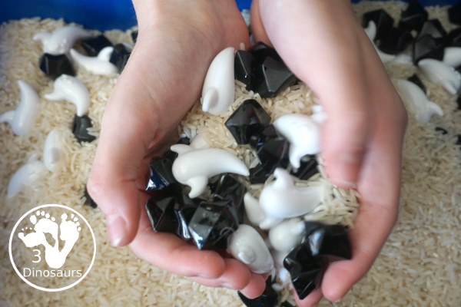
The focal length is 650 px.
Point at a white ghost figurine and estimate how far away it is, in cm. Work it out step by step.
Pixel: (203, 166)
Edge pixels: (172, 167), (244, 164)
Span in the image = sqrt((244 - 172)^2 + (167 - 164)^2) = 72 px
Physical span: about 3.2 cm
Depth = focal length * physical span / span in the image = 650 * 3.2 / 72 = 28.9 cm
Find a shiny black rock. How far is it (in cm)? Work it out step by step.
Pixel: (303, 270)
Edge pixels: (299, 245), (309, 293)
Span in the image = sqrt((309 - 299)^2 + (293 - 245)^2) = 49 px
Physical span: about 2.1 cm
Depth = focal length * physical span / span in the image = 650 * 2.1 / 49 = 27.9 cm
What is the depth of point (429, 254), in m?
0.339
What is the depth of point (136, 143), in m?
0.269
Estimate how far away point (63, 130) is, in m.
0.368
